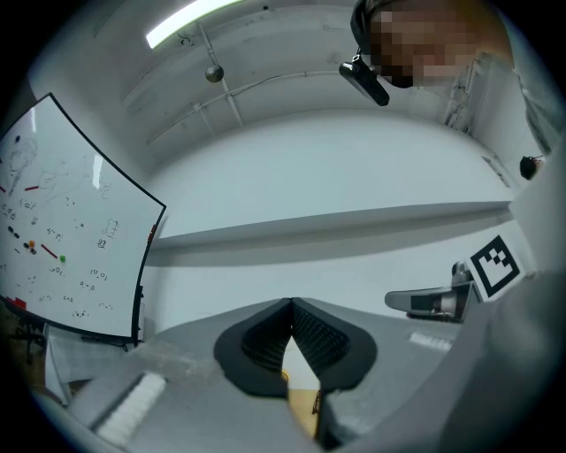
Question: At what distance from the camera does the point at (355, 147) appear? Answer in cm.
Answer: 72.5 cm

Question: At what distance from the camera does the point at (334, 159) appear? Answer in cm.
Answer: 69.1 cm

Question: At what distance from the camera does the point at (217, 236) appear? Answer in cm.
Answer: 68.0 cm

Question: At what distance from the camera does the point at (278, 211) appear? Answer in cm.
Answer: 58.4 cm

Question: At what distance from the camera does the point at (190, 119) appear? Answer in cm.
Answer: 121.1 cm

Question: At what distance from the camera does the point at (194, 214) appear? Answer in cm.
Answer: 70.9 cm

